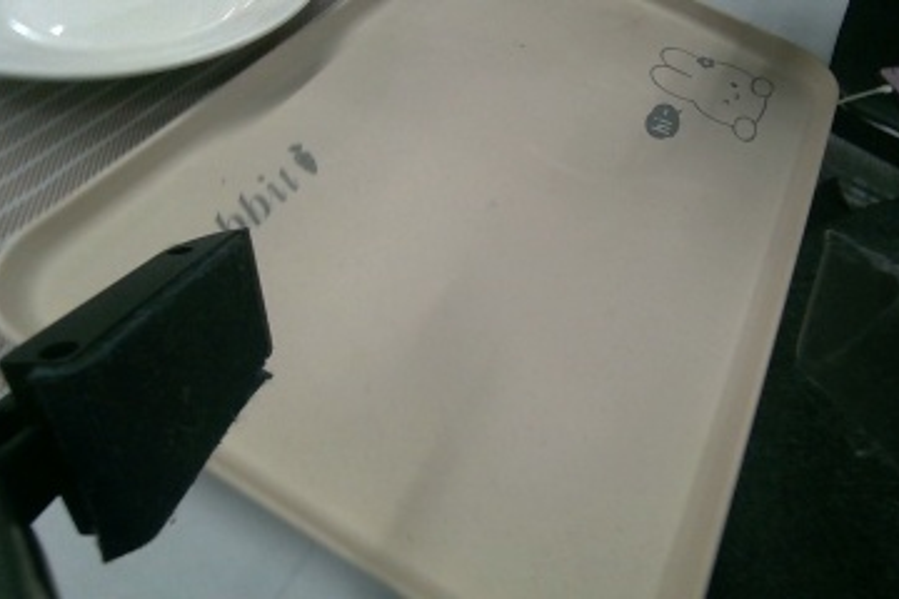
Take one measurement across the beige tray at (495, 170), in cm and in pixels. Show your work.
Real size ≈ 28.0 cm
Edge pixels: (99, 179), (765, 356)
Apparent size = √((765 − 99)² + (356 − 179)²) = 689 px
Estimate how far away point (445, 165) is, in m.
0.260
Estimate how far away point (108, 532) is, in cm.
6.0
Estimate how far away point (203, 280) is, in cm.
7.2
